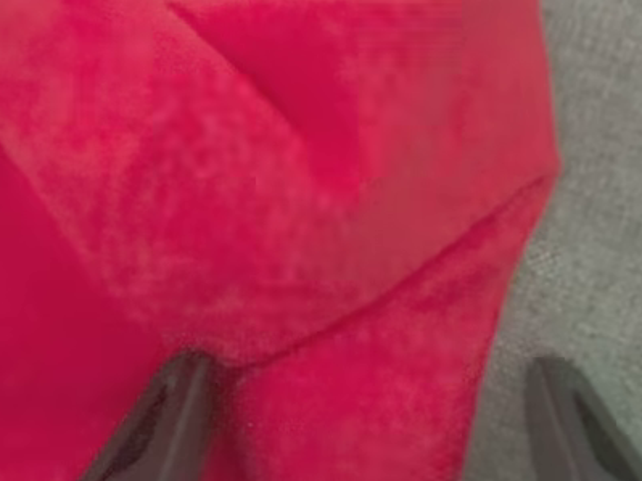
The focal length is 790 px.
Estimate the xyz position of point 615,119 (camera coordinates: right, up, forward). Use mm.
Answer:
(37, 15, 100)

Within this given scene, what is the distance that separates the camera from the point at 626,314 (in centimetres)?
9.3

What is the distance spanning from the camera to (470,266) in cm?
9.7

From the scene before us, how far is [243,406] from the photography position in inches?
3.85

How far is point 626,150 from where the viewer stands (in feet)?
0.323

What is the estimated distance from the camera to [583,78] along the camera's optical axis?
0.102 meters

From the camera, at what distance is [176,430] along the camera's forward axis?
0.089 metres

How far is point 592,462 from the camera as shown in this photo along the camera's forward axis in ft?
0.257

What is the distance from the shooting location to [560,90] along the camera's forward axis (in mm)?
102

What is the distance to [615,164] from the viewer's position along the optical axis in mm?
98

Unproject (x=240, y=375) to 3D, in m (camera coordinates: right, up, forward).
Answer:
(-0.010, -0.017, 0.100)
